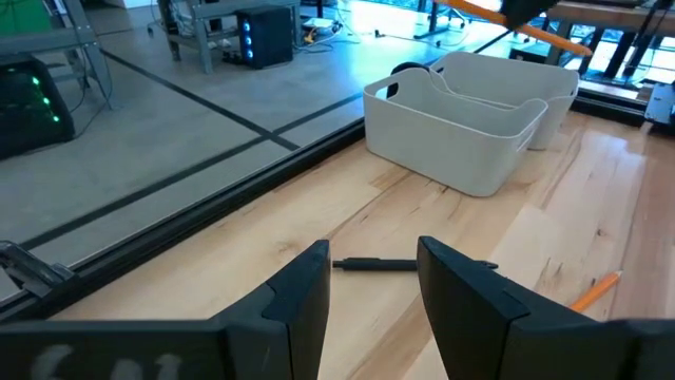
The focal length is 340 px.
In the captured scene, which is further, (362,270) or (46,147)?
(46,147)

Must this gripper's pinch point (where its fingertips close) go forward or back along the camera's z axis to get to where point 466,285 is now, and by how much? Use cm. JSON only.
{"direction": "back", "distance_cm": 3.7}

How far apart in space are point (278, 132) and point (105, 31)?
3563 millimetres

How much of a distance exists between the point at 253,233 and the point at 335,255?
8.4 cm

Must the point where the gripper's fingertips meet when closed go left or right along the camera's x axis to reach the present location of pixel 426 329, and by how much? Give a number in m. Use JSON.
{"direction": "right", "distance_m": 0.054}

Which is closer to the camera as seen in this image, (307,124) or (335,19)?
(307,124)

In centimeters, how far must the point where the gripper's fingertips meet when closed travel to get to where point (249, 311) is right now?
5.5

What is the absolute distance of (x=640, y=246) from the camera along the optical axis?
0.330 metres

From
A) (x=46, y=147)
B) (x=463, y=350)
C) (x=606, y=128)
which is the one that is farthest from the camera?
(x=46, y=147)

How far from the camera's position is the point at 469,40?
392.7 cm

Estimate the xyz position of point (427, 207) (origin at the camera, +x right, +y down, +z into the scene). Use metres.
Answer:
(0.094, 0.016, 0.371)

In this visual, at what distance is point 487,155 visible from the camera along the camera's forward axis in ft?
1.169

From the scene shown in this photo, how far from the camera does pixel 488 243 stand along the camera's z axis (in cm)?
32.9

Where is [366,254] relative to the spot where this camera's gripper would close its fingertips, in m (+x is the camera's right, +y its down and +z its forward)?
(0.013, 0.038, 0.205)

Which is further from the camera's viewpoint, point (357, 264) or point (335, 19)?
point (335, 19)

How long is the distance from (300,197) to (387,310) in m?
0.163

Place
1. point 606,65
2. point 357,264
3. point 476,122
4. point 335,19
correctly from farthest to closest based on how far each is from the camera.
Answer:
point 335,19 > point 606,65 > point 476,122 > point 357,264

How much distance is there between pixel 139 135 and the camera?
215.2 cm

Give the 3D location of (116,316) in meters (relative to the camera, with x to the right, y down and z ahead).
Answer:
(-0.171, 0.094, 0.257)

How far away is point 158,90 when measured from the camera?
8.998ft

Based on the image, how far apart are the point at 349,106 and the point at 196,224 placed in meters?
2.297

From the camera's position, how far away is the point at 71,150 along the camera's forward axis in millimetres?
2009

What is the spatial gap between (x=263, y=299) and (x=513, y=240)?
325 millimetres

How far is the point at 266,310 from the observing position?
0.062 m

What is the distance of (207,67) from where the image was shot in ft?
9.907

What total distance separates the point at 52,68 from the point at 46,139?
0.939 meters

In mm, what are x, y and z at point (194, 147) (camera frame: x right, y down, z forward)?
(-874, -274, 2035)
